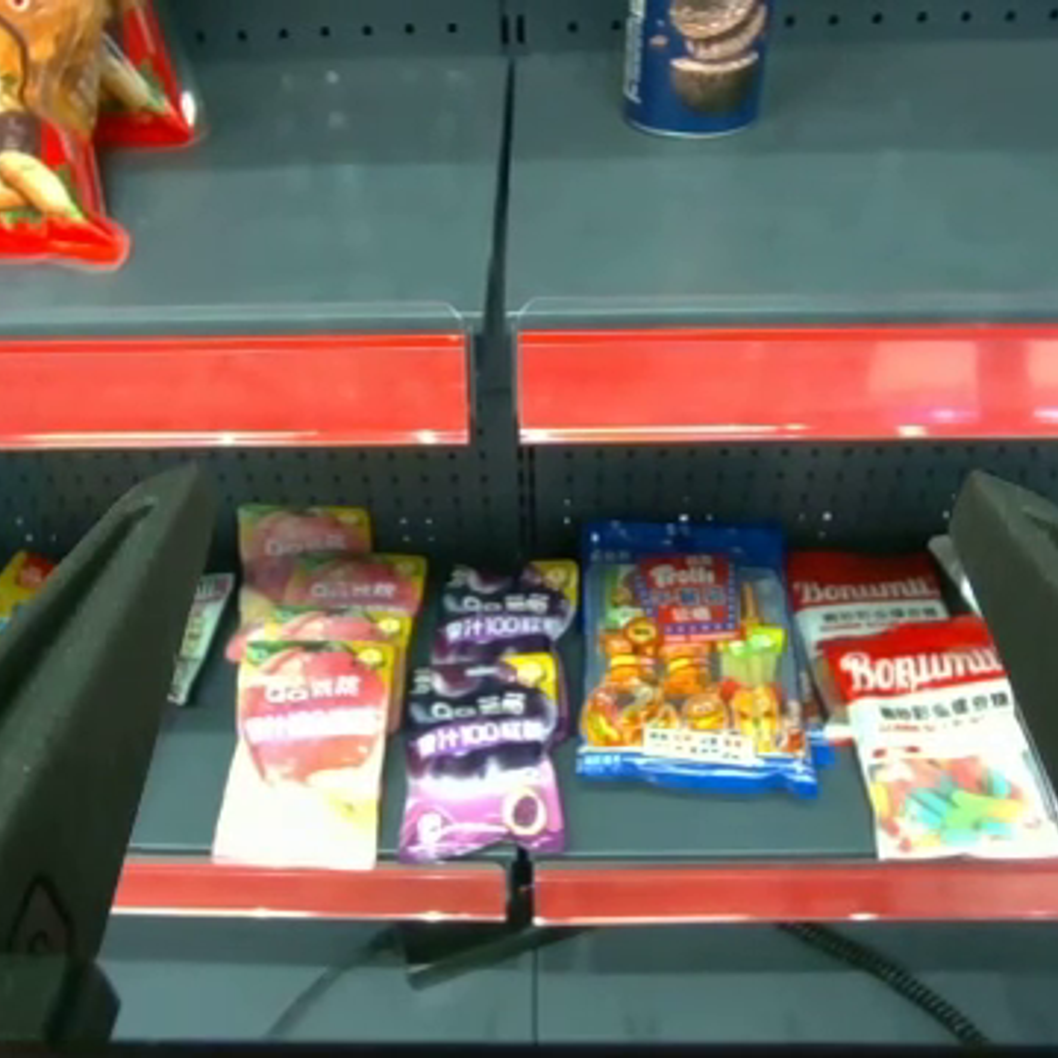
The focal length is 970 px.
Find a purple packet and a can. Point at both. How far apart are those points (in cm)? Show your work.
Purple packet: pixel (480, 706), depth ≈ 69.2 cm
Can: pixel (703, 86), depth ≈ 44.3 cm
Difference in the image plane ≈ 34.5 cm
Depth difference = 69.2 − 44.3 = 24.9 cm
Distance = √(difference in the image plane² + depth difference²) = √(34.5² + 24.9²) = 42.5 cm
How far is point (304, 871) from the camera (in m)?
0.626
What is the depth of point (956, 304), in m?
0.339
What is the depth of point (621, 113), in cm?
48.2
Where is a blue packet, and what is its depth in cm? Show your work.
Pixel: (697, 677)
Opposite edges: (589, 655), (794, 661)
Apparent size = √((794 − 589)² + (661 − 655)²) = 205 px
Actual size ≈ 14.7 cm
Distance from the camera = focal length × actual size / apparent size = 970 × 14.7 / 205 = 69.6 cm
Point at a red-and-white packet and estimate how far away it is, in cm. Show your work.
Pixel: (959, 789)
Opposite edges: (913, 624), (977, 857)
Apparent size = √((977 − 913)² + (857 − 624)²) = 242 px
Actual size ≈ 16.5 cm
Distance from the camera = focal length × actual size / apparent size = 970 × 16.5 / 242 = 66.1 cm
